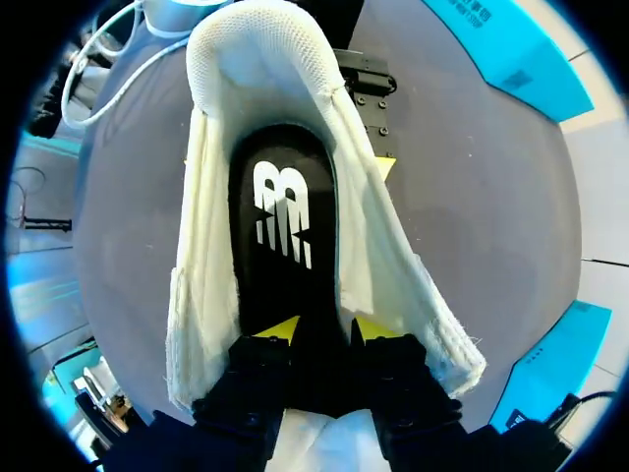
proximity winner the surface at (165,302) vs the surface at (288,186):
The surface at (288,186)
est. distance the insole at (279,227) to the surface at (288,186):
0.022 m
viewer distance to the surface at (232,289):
0.100 m
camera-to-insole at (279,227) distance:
0.108 m
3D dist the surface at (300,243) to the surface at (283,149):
0.051 m
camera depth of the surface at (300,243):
0.110 m
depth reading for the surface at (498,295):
0.163 m
